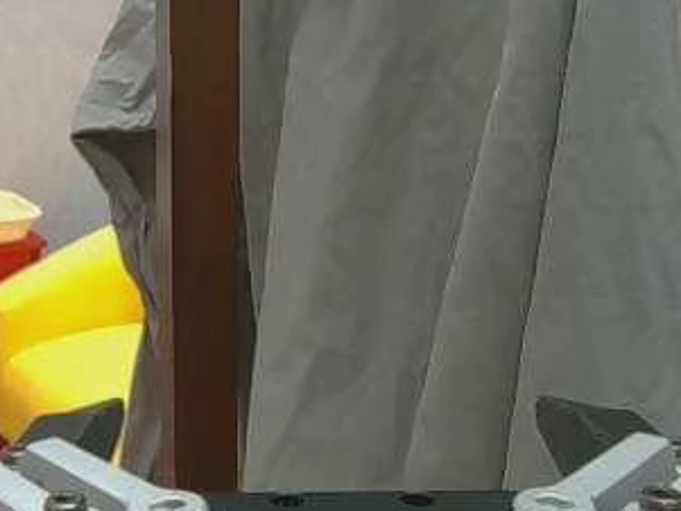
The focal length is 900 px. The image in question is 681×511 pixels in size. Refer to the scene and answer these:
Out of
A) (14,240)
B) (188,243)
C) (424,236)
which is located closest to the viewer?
(424,236)

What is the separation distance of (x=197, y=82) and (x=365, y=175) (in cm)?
12.2

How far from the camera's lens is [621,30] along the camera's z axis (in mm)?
235

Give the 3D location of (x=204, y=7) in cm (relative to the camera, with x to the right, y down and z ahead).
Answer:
(-6.0, -11.0, 38.6)

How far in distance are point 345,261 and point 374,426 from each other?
2.38 inches

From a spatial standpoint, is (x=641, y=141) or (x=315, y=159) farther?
(x=315, y=159)

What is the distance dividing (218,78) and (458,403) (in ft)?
0.629

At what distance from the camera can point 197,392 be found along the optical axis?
0.417m

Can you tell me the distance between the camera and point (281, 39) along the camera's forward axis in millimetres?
374

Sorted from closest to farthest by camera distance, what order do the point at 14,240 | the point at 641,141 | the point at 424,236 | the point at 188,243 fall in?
the point at 641,141
the point at 424,236
the point at 188,243
the point at 14,240

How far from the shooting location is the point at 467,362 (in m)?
0.274

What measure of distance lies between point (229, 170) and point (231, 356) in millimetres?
87

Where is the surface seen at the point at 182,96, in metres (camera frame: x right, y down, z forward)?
(-0.071, -0.071, 0.392)

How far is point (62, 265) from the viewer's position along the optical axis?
1656 mm

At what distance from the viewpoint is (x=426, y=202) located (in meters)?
0.302

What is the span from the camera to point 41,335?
1627mm

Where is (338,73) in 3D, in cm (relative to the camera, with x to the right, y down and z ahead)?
(-0.1, -6.4, 31.2)

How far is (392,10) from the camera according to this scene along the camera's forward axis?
29.1cm

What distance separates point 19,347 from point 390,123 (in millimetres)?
1459

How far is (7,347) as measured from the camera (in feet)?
5.261

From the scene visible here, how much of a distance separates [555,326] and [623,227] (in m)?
0.033

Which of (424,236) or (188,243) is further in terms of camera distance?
(188,243)

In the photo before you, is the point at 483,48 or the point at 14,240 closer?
the point at 483,48
